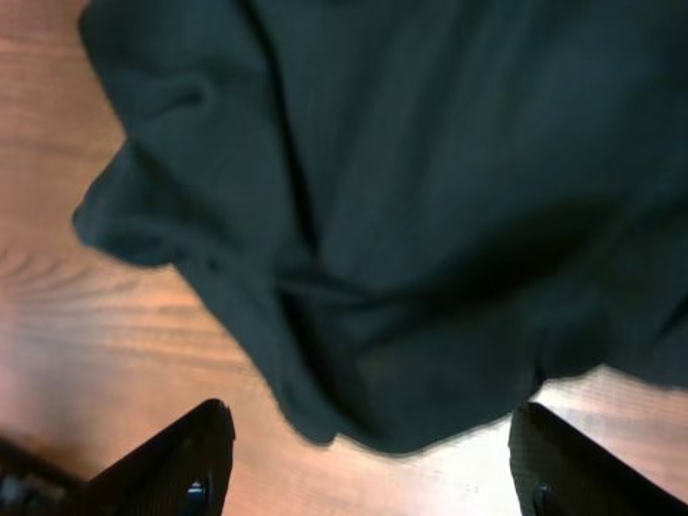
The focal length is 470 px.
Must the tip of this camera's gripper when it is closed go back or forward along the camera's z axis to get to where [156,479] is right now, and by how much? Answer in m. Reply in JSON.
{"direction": "back", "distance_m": 0.029}

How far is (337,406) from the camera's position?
275 mm

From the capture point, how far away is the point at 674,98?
7.26 inches

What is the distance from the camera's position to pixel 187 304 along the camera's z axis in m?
0.329

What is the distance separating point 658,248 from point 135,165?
0.291 metres

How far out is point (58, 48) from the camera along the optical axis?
1.058 feet

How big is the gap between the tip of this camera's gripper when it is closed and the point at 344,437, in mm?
208

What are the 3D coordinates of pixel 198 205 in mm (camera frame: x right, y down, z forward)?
(-88, -32, 288)

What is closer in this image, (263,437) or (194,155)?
(194,155)

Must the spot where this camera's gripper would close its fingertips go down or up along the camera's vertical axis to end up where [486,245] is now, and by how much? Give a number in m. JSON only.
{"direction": "up", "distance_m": 0.041}

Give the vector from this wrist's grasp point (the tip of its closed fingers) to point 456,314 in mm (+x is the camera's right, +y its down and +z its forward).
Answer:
(54, -5, 146)

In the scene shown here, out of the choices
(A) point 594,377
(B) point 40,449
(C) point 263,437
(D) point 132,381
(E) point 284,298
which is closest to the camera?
(A) point 594,377

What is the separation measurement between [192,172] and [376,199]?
0.117m

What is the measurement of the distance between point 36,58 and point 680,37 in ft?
1.266

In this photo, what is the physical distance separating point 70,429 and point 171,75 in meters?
0.328

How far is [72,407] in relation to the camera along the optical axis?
1.360 ft

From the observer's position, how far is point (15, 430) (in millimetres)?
463

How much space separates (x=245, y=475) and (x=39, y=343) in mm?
220

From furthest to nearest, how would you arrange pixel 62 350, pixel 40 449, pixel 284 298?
1. pixel 40 449
2. pixel 62 350
3. pixel 284 298

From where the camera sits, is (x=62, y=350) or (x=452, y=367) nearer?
(x=452, y=367)

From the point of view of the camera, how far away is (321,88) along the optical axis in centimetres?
24.6

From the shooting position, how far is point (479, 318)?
23.4 centimetres

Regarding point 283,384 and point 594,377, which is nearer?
point 594,377

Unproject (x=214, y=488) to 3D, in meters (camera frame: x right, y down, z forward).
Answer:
(-0.024, 0.043, 0.087)

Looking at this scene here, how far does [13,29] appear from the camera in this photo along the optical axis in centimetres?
33.6

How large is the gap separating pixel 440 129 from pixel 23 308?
38.6 centimetres

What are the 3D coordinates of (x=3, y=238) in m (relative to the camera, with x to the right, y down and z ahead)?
(-0.281, -0.016, 0.398)
